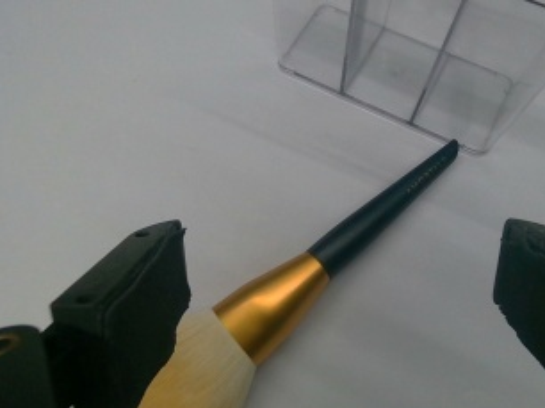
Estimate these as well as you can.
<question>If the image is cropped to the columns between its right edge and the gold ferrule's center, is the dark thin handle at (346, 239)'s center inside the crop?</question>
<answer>yes</answer>
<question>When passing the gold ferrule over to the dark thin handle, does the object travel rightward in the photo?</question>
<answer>yes</answer>
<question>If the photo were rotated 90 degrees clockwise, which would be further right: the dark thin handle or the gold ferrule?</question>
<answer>the dark thin handle</answer>
